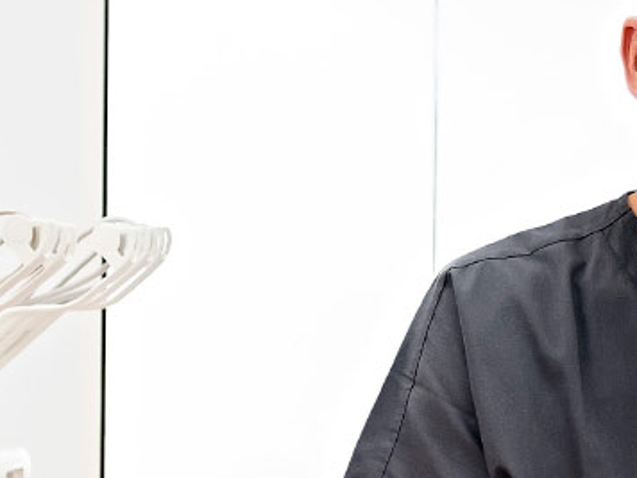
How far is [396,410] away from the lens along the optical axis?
5.77 feet

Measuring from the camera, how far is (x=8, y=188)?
9.79 ft

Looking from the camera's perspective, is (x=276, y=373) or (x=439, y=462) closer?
(x=439, y=462)

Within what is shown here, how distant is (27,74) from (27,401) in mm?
468

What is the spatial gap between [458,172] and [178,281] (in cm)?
46

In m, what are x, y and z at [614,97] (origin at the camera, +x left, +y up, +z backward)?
(-0.36, 0.17, -2.52)

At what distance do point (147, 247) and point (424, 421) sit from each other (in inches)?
14.1

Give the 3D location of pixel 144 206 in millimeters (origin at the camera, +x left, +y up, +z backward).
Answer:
(246, 45, -2900)

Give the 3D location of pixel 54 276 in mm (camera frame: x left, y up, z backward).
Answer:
(256, -36, -1989)

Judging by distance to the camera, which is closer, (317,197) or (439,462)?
(439,462)

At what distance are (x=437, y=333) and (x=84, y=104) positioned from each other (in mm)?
1280

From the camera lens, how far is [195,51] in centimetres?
285

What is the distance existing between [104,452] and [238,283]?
34cm

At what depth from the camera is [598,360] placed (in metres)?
1.76

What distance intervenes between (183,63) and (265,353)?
422 millimetres

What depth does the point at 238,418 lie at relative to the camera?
110 inches

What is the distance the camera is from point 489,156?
8.53 feet

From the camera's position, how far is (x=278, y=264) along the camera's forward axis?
277 centimetres

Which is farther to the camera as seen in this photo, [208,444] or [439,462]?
[208,444]

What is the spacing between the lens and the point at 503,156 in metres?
2.59

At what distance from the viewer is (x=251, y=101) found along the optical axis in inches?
110
